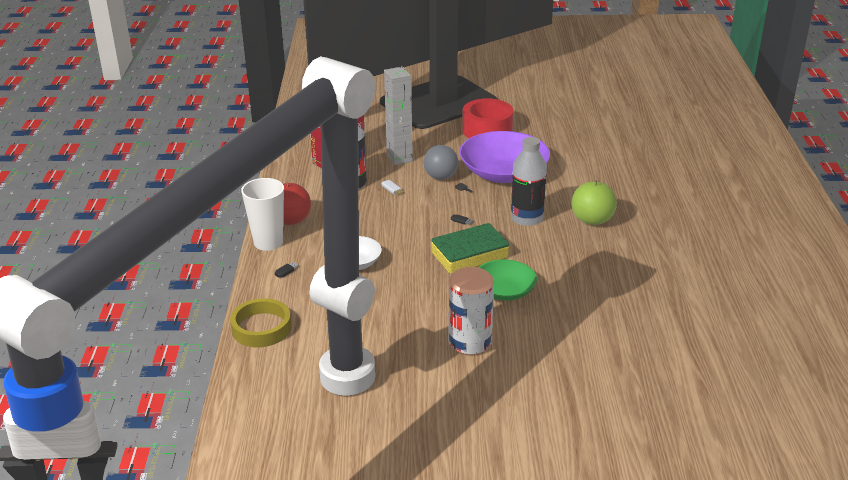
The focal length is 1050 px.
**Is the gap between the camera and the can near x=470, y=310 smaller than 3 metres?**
yep

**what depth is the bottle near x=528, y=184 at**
1.83 metres

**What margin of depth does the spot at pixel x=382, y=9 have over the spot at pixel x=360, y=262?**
0.30 metres

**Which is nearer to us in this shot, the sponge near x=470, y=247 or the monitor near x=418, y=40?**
the sponge

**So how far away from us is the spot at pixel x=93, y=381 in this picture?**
2.44 metres

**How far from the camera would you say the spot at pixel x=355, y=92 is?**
1.27 metres

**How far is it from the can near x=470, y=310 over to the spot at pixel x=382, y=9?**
0.80 metres

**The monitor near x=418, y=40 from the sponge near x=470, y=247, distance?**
0.59 metres

